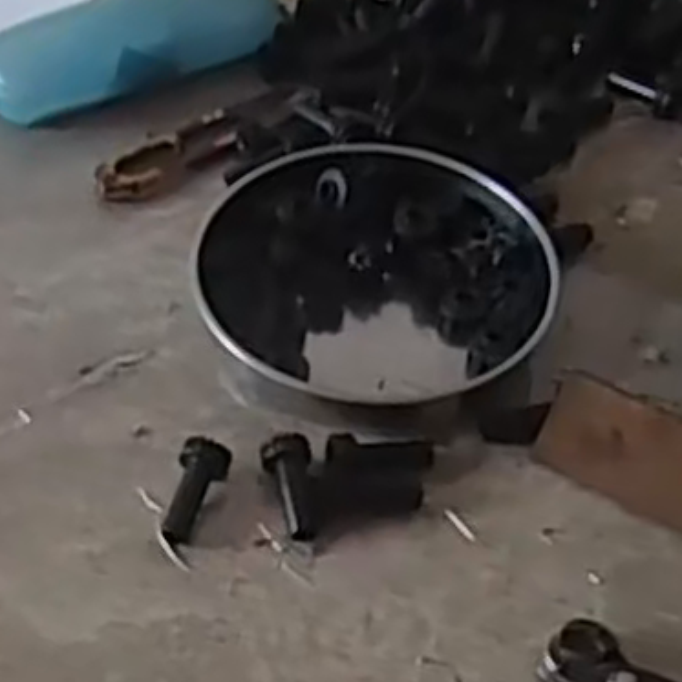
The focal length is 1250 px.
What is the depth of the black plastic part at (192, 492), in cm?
43.5
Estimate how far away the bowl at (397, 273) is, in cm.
49.7
